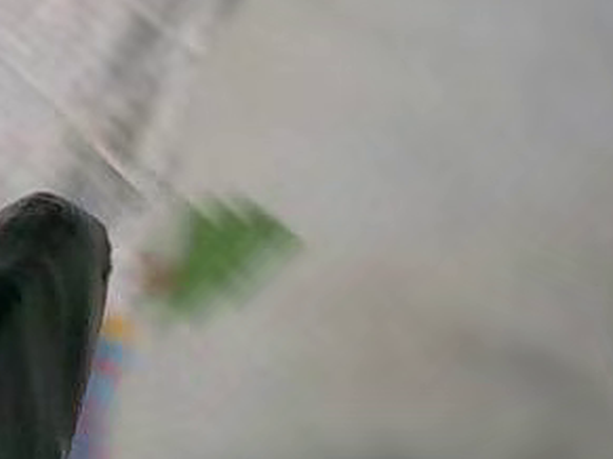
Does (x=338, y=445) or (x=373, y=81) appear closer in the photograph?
(x=338, y=445)

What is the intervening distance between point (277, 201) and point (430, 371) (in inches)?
2.50

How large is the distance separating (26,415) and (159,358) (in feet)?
0.417

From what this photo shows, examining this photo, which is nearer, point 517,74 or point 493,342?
point 493,342

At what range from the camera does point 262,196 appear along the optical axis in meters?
0.212

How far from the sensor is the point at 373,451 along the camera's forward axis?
6.49 inches

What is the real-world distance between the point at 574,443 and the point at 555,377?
0.012 meters

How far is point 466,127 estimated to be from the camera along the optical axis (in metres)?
0.192

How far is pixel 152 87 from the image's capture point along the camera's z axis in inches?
19.21

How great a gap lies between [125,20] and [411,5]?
1.174 ft

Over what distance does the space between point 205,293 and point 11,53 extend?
0.381m

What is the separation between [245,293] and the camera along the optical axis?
0.646ft

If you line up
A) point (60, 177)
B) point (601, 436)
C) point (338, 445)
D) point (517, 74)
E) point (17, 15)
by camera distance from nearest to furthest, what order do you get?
point (601, 436) → point (338, 445) → point (517, 74) → point (60, 177) → point (17, 15)

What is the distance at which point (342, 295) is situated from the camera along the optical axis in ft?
0.599

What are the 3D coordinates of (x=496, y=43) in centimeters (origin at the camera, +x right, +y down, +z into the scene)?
(4.5, -4.5, 20.4)

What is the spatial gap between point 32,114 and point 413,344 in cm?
36.4

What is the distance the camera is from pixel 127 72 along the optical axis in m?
0.503

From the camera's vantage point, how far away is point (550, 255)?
0.539 feet

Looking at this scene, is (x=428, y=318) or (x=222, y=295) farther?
(x=222, y=295)

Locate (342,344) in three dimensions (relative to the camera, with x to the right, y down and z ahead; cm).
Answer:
(0.7, 2.4, 17.7)

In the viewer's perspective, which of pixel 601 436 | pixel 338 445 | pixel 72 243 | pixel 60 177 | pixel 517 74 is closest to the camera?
pixel 72 243

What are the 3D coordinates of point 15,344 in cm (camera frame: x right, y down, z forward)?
(-2.5, 1.0, 7.3)

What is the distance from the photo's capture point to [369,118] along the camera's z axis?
0.684 feet
